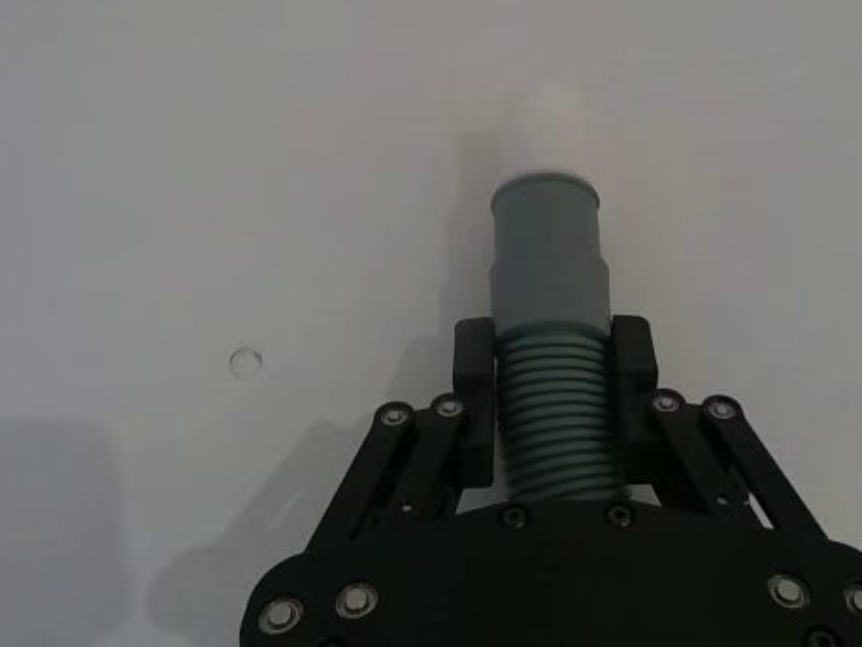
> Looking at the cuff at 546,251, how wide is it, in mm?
about 25mm
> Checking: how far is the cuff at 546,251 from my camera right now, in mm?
about 172mm
